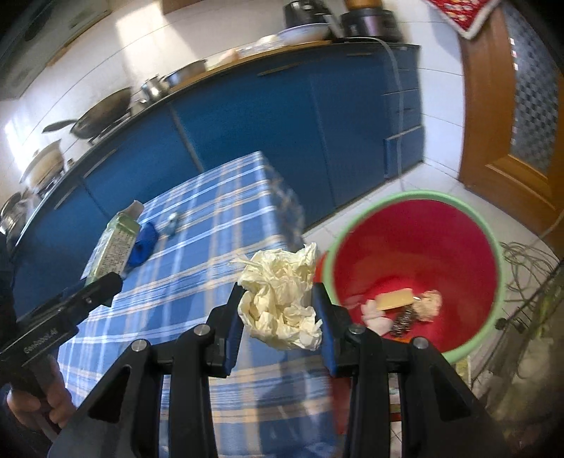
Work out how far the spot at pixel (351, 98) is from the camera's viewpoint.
~74.0cm

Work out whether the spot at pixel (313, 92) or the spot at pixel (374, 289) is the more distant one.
the spot at pixel (313, 92)

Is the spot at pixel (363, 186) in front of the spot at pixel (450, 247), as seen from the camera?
nope

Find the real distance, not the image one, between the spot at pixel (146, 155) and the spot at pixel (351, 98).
~80.4cm

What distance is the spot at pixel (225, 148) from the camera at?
~66.5cm

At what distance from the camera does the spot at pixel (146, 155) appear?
~55.8cm

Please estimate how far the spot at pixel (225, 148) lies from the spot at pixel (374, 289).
~60.7cm

